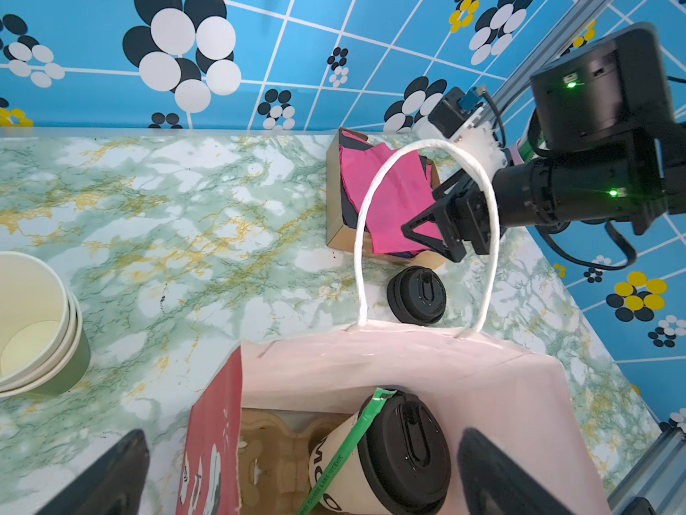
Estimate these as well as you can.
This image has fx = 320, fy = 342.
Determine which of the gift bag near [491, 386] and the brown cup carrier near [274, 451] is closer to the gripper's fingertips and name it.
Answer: the gift bag
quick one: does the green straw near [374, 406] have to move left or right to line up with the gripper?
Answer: left
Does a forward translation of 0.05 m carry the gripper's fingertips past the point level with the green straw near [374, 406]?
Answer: no
